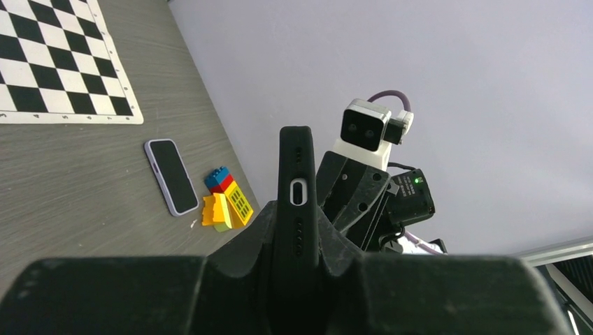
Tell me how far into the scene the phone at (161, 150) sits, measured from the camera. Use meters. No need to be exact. Approx. 0.58 meters.
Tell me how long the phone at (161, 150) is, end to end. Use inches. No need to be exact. Approx. 6 inches.
